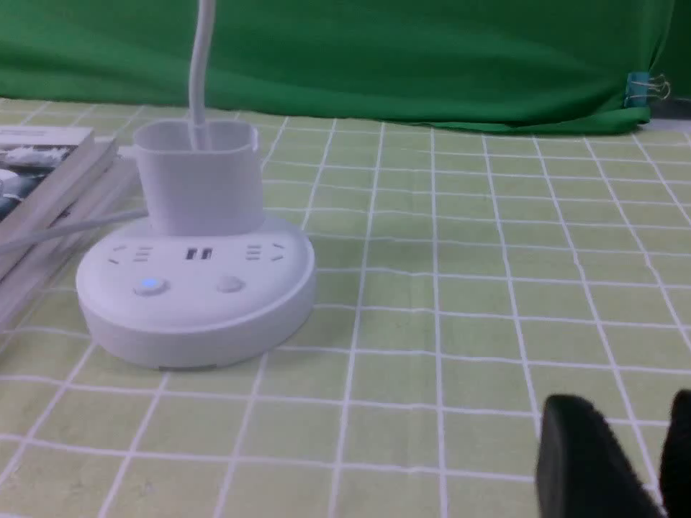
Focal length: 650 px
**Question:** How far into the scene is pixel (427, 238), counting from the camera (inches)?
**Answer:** Its depth is about 18.3 in.

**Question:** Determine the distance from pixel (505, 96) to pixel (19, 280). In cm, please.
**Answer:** It comes to 45.0 cm.

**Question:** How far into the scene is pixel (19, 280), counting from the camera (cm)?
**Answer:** 41.1 cm or so.

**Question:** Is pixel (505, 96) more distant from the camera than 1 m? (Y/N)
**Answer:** N

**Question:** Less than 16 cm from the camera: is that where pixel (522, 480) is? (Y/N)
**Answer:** N

